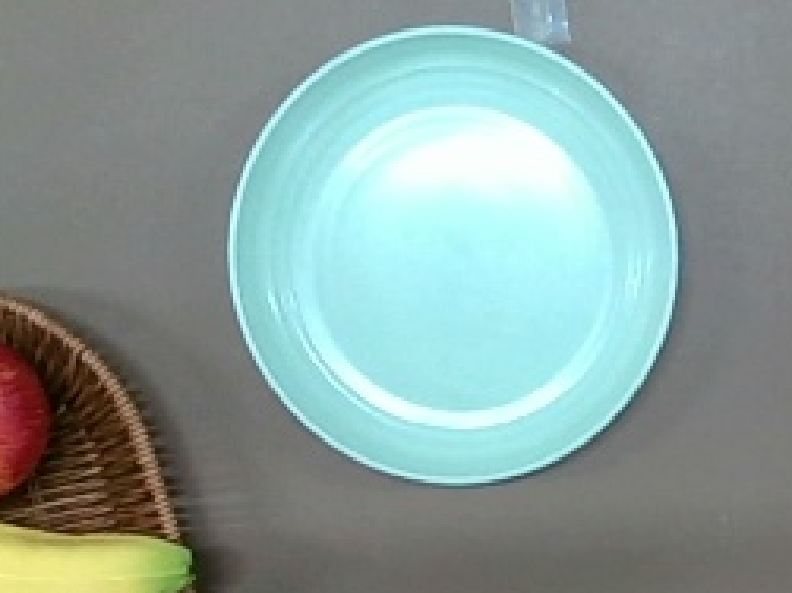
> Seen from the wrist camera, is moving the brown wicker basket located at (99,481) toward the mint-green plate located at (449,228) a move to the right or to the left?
right
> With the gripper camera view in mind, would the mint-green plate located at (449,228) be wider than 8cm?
yes
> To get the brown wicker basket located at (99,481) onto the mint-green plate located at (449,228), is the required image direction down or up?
up
